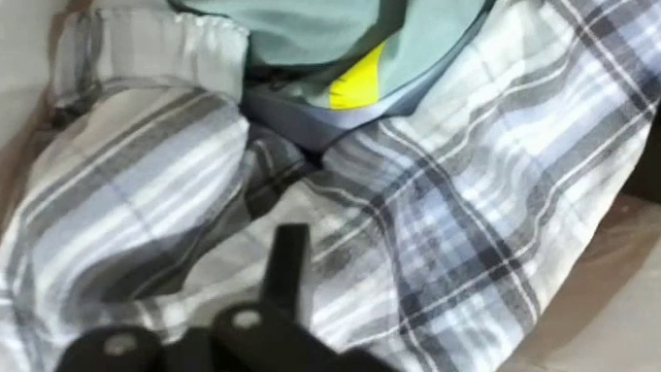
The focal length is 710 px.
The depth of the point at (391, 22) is 10.9 in.
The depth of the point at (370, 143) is 10.6 in.
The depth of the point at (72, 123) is 10.7 in.
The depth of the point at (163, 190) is 9.2 in.
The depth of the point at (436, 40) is 9.9 in.
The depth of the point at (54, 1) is 11.0 in.
